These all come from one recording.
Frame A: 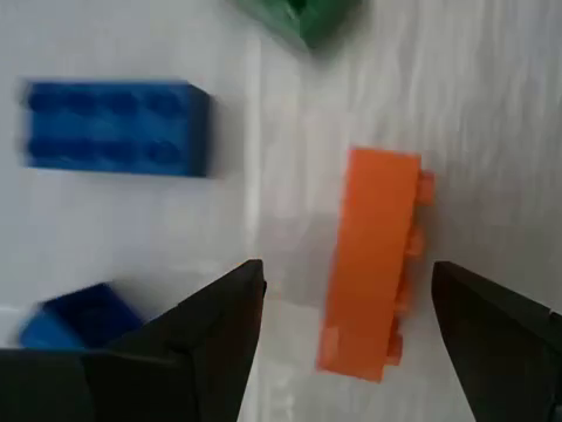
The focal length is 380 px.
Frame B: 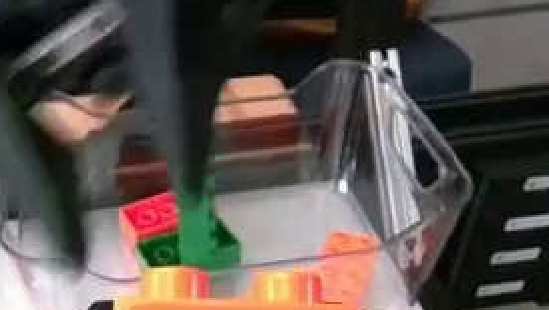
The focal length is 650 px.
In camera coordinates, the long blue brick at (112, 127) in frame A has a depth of 136mm.
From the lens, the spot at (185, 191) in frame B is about 158mm away.
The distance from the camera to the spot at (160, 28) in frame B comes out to 173mm.
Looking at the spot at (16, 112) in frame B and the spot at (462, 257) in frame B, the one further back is the spot at (462, 257) in frame B.
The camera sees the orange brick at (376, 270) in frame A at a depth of 100mm.
